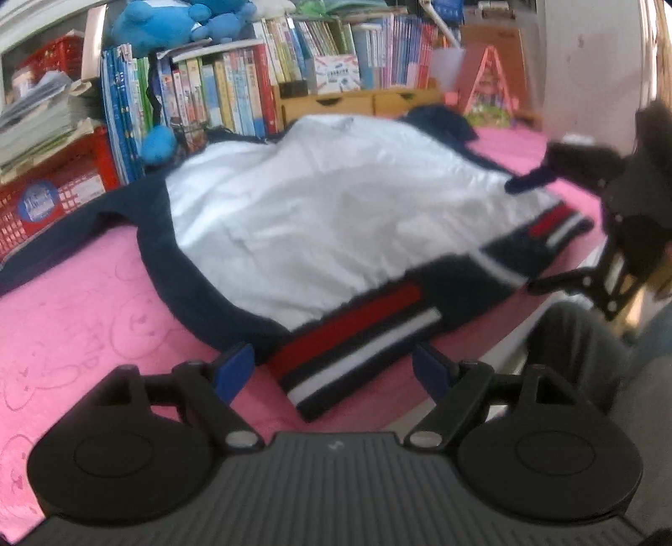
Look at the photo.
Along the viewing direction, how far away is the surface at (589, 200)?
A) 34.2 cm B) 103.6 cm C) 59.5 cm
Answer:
A)
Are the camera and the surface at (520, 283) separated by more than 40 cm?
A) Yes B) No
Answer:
B)
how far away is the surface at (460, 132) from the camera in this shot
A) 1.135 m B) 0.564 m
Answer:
B)
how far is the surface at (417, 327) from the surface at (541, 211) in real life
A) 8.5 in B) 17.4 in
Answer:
A)
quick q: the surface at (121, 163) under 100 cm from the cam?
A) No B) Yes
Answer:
B)
